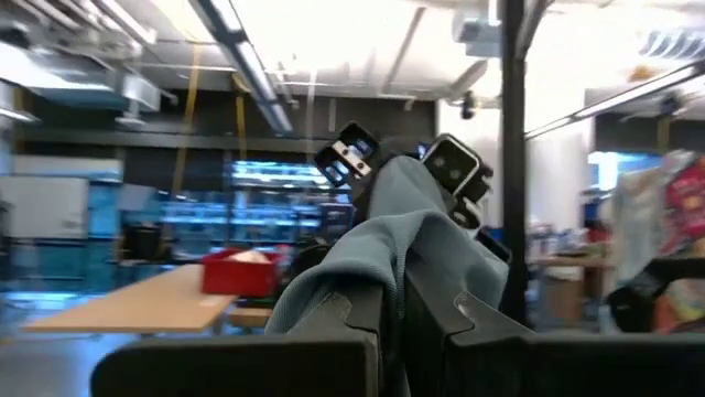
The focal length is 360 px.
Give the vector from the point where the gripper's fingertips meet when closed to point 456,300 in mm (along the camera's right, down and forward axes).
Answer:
(10, 0, -40)

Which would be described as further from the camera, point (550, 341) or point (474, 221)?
point (474, 221)

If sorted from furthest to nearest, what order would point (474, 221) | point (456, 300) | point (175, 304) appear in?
point (175, 304) > point (474, 221) > point (456, 300)

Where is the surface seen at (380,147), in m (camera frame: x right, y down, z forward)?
(0.024, -0.053, 0.347)

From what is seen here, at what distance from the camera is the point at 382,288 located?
78mm

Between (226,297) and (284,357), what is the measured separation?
2.03m

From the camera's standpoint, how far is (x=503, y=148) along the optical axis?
55.2 cm

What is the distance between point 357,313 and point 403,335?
2.8cm

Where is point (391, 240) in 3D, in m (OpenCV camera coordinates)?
(0.010, 0.011, 0.102)

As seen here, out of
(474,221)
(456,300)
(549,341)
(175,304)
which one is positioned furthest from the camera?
(175,304)

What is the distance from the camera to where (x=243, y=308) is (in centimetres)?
181.7

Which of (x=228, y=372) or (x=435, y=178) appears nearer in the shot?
(x=228, y=372)

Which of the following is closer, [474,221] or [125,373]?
[125,373]

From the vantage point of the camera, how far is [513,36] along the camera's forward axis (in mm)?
532

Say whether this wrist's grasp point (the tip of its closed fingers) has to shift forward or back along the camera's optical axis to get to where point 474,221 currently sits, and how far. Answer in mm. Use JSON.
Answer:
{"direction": "forward", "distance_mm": 209}

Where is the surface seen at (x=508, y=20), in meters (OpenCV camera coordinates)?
(0.234, -0.278, 0.542)

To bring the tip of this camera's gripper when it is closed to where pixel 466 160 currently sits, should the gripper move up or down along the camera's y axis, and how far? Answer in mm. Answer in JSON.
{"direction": "up", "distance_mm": 58}

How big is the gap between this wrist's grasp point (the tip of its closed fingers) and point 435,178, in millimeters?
239

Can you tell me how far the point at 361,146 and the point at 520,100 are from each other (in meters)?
0.32

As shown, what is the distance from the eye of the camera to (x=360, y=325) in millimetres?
61

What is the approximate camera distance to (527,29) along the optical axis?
508mm

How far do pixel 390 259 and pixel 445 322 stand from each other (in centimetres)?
3.3

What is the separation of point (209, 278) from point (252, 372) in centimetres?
210.0

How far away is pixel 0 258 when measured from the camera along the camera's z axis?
3.39 m

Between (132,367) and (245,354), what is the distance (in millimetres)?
12

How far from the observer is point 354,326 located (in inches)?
2.40

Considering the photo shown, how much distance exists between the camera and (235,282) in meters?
1.92
